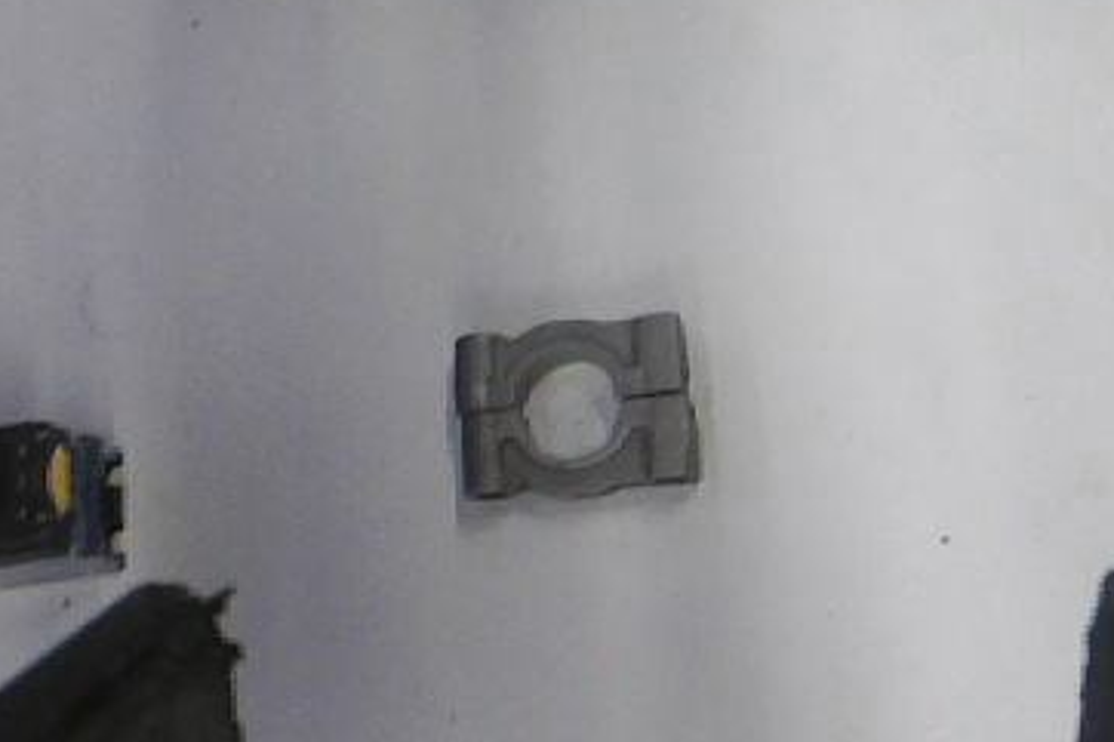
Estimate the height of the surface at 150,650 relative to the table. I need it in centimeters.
23.4cm
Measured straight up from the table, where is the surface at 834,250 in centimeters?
0.0cm
